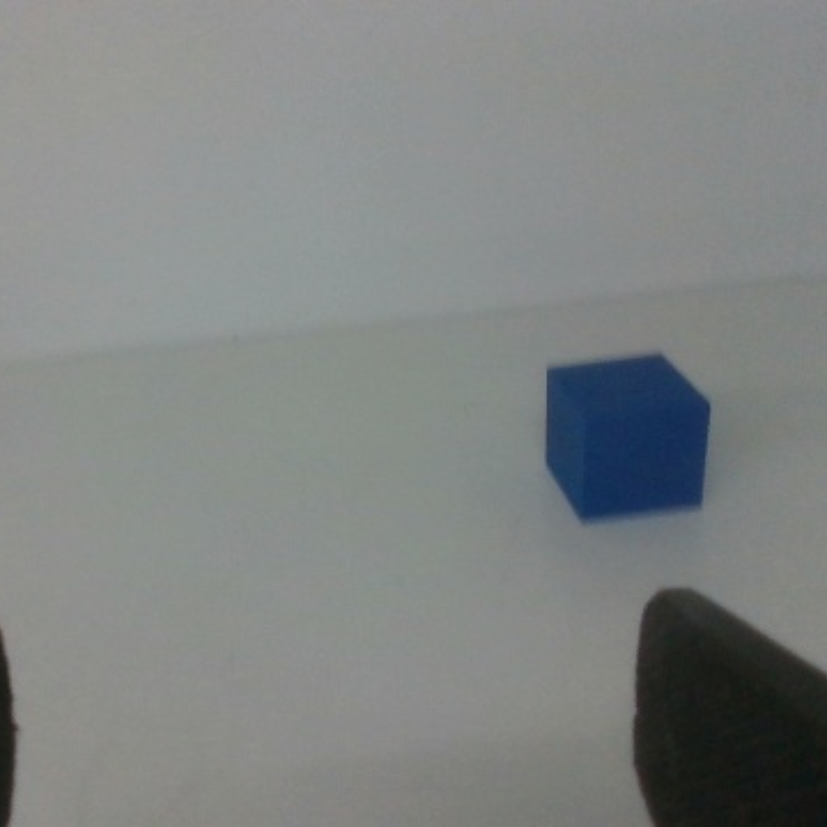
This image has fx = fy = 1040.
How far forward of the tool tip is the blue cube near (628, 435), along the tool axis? 11.4 inches
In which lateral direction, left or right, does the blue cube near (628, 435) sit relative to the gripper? right
